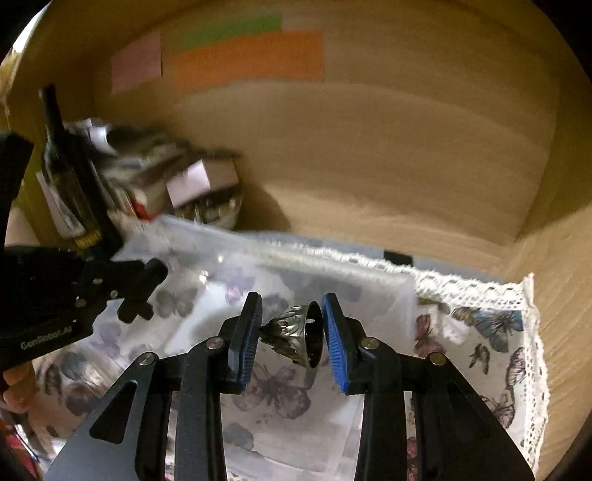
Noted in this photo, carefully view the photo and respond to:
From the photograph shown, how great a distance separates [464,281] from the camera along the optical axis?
0.220 metres

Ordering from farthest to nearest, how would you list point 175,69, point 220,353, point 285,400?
1. point 175,69
2. point 285,400
3. point 220,353

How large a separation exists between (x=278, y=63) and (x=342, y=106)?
3.53 inches

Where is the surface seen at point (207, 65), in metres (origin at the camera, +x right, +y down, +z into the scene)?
(-0.108, -0.235, 0.214)

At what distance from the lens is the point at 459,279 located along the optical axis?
8.81 inches

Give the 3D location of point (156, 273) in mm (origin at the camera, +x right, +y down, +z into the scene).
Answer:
(-98, 20, 146)

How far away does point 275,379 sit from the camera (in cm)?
16.9

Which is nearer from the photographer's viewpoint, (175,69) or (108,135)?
(108,135)

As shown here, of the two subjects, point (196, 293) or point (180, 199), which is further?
point (180, 199)

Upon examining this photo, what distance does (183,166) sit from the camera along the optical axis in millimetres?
250

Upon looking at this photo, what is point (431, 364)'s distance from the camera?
0.199ft

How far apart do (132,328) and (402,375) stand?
0.252 meters

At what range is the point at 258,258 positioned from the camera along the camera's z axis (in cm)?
27.4

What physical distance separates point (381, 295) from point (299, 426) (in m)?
0.158

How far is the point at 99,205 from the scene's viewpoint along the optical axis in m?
0.235

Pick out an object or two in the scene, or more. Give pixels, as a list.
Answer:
- clear plastic box [370, 285]

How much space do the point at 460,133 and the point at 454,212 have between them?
4.20 inches

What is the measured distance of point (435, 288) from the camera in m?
0.228
